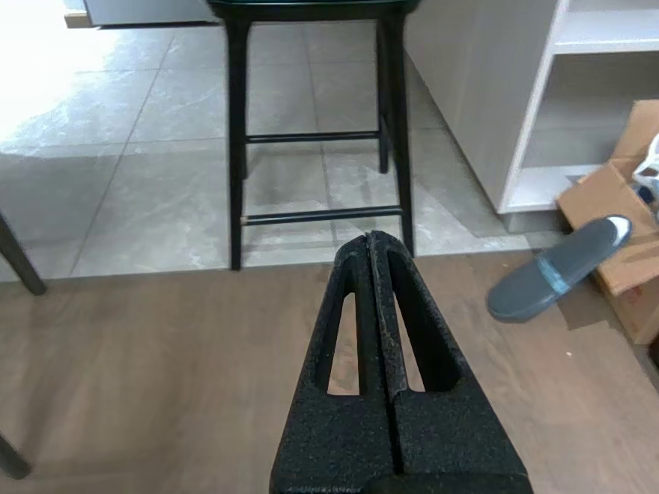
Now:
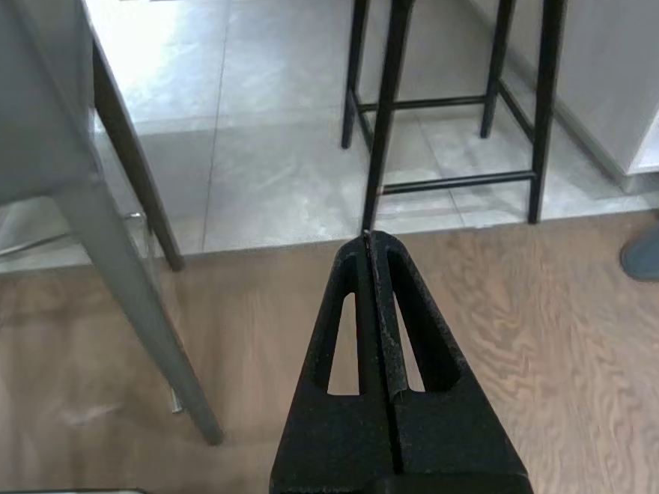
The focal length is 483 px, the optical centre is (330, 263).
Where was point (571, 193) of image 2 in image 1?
[454, 230]
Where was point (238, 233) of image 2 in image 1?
[111, 259]
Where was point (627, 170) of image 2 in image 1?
[499, 209]
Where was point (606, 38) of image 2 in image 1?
[482, 79]
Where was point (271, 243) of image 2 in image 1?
[141, 270]
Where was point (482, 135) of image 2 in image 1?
[381, 170]
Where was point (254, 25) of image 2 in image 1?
[191, 56]
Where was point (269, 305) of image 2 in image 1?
[120, 333]
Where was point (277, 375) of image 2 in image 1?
[105, 406]
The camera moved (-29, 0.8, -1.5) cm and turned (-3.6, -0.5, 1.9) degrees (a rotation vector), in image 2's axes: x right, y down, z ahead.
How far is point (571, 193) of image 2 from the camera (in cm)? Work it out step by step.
Same point in image 1: (454, 230)
Lens distortion: small
Without the rotation = (454, 230) rotated by (3.6, 0.5, -1.9) degrees = (458, 195)
Shift in x = 458 - 571 = -113 px
Pixels from centre = 458 - 330 = 128 px
Depth = (focal length * move right - pixels from centre * move ahead) / shift = (483 * (-29) - 128 * (-1.5)) / (-113) = (-14007 - (-192)) / (-113) = -13815 / (-113) = 122.3 cm
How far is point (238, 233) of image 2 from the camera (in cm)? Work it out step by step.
Same point in image 1: (111, 259)
Lens distortion: small
Without the rotation = (111, 259) rotated by (3.6, 0.5, -1.9) degrees = (115, 236)
Shift in x = 115 - 238 = -123 px
Pixels from centre = 115 - 330 = -215 px
Depth = (focal length * move right - pixels from centre * move ahead) / shift = (483 * (-29) - (-215) * (-1.5)) / (-123) = (-14007 - 322.5) / (-123) = -14329.5 / (-123) = 116.5 cm
